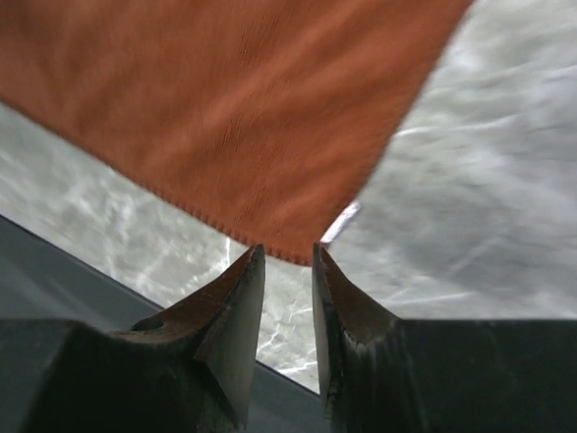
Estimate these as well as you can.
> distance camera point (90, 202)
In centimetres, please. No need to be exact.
Roughly 24 centimetres from the viewpoint.
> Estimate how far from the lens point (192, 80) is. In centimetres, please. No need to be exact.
It's roughly 18 centimetres from the lens.
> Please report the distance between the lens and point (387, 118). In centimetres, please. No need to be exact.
Its depth is about 15 centimetres.
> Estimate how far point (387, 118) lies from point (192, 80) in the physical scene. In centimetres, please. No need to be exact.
About 9 centimetres.
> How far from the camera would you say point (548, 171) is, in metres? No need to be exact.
Its depth is about 0.14 metres.
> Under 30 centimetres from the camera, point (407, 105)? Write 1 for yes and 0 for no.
1
